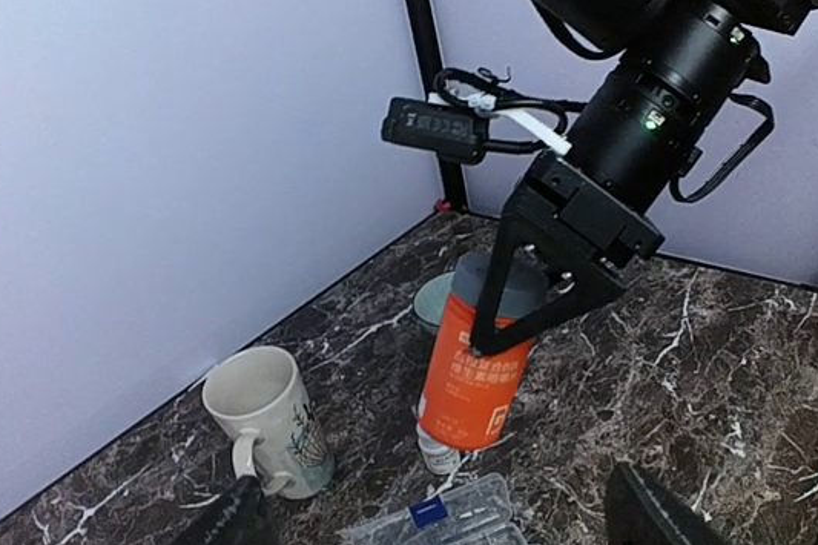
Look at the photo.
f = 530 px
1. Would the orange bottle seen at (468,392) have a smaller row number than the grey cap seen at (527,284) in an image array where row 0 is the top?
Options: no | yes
no
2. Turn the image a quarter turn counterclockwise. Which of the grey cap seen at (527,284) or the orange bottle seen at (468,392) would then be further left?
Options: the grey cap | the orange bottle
the grey cap
